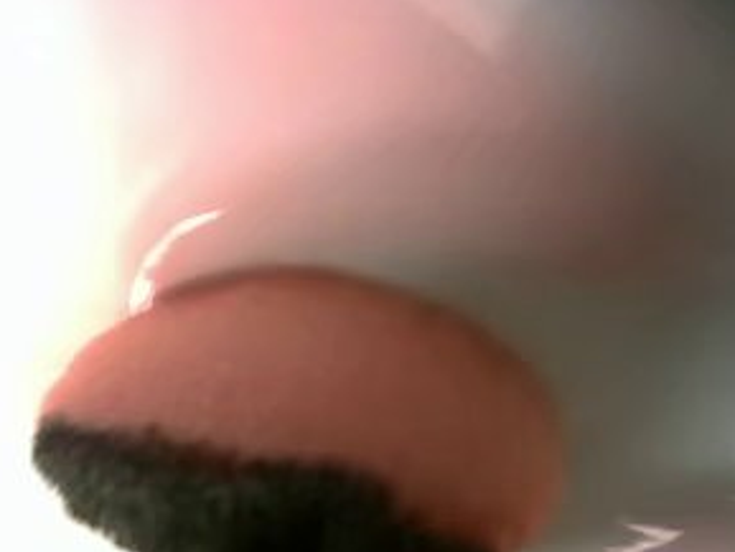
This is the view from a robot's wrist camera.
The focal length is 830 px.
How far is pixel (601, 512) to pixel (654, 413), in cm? 1.4 centimetres
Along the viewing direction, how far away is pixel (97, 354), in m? 0.097 metres
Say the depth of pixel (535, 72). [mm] 73 millimetres
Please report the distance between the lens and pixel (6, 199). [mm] 91 millimetres
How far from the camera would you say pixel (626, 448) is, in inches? 3.4 inches
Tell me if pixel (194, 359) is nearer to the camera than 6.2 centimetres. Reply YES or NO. NO
